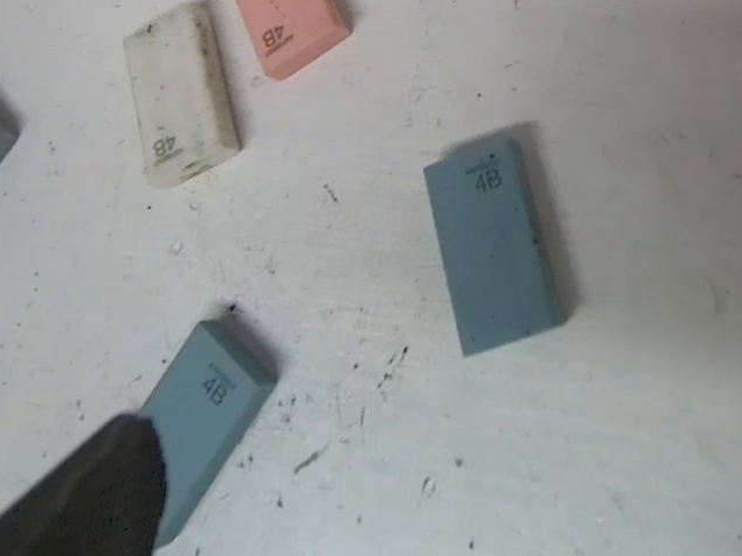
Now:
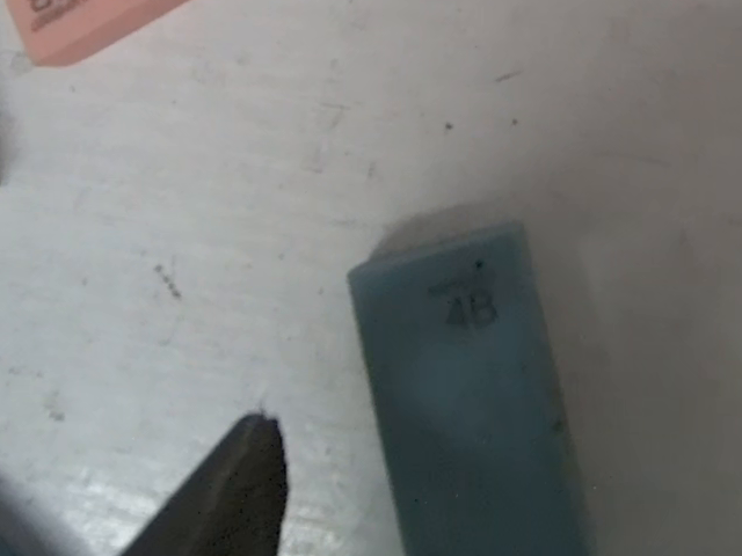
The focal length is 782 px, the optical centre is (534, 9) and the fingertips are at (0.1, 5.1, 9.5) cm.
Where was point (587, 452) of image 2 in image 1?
[559, 268]
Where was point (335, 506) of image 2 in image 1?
[421, 311]
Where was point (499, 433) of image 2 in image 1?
[504, 246]
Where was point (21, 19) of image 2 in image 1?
[260, 53]
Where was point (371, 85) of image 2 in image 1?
[437, 76]
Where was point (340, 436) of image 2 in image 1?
[424, 272]
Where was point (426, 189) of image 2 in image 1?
[467, 130]
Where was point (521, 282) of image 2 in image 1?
[515, 165]
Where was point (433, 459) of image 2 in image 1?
[468, 264]
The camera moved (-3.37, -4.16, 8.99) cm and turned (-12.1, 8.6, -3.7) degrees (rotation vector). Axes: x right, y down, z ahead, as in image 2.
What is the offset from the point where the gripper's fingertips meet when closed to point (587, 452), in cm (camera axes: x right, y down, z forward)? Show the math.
In image 1: (559, 268)
Lens distortion: small
Corrected for the turn = (559, 268) rotated by (12.1, -8.6, 3.7) degrees = (431, 93)
Disparity in y = 93 - 452 = -359 px
Pixels from centre = 93 - 9 = 84 px
Depth = (focal length · move down - pixels from centre · move ahead) / disparity = (782 · (-4.16) - 84 · 8.99) / (-359) = (-3253.12 - 755.16) / (-359) = -4008.28 / (-359) = 11.2 cm
Right of the camera ≈ 0.7 cm
Down from the camera ≈ 6.0 cm
Offset = (right, down, depth) - fingertips = (0.7, 6.0, 11.2) - (0.1, 5.1, 9.5) = (0.6, 0.9, 1.7) cm
Between the fingers? maybe
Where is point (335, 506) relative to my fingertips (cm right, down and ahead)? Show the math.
In image 1: (421, 311)
Lens distortion: small
Corrected for the turn = (421, 311) rotated by (12.1, -8.6, 3.7) degrees = (293, 129)
Disparity in y = 129 - 506 = -377 px
Pixels from centre = 129 - 9 = 120 px
Depth = (focal length · move down - pixels from centre · move ahead) / disparity = (782 · (-4.16) - 120 · 8.99) / (-377) = (-3253.12 - 1078.8) / (-377) = -4331.92 / (-377) = 11.5 cm
Right of the camera ≈ -2.9 cm
Down from the camera ≈ 6.8 cm
Offset = (right, down, depth) - fingertips = (-2.9, 6.8, 11.5) - (0.1, 5.1, 9.5) = (-3.0, 1.7, 2.0) cm
Between the fingers? no
